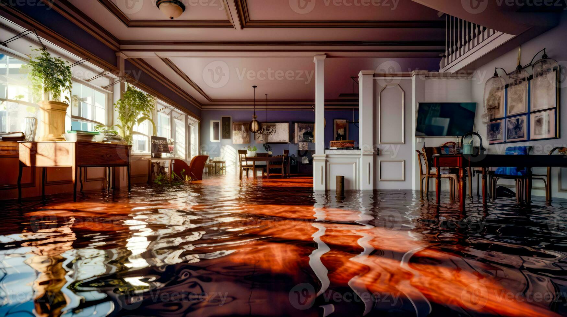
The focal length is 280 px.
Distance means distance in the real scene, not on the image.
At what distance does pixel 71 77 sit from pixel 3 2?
1511 millimetres

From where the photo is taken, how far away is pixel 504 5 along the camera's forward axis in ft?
12.6

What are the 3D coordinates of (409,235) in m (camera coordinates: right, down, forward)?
(0.92, 0.57, 2.02)

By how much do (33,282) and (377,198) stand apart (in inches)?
154

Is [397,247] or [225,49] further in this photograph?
[225,49]

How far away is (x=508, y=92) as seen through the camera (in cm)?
474

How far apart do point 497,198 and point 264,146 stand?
29.5ft

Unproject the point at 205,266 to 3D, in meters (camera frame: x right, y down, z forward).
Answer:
(-0.40, 0.55, 1.41)

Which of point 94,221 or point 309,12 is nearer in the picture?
point 94,221

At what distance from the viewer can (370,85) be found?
5.76m

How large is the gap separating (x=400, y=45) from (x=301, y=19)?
2212 millimetres

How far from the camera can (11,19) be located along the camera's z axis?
3.59 meters

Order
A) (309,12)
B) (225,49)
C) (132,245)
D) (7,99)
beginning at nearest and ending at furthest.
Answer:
(132,245) < (7,99) < (309,12) < (225,49)

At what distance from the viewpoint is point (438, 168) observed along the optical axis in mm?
3555

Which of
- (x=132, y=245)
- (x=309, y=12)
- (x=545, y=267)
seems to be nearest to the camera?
(x=545, y=267)

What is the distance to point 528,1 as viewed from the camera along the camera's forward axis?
152 inches

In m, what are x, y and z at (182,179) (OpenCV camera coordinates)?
(-2.69, 0.55, 7.35)

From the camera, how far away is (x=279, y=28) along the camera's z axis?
207 inches

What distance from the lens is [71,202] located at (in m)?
3.62

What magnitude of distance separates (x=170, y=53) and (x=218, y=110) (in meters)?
6.29

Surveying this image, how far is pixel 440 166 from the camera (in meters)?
3.43

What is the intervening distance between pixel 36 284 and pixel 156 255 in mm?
509

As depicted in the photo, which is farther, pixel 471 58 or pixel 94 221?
pixel 471 58
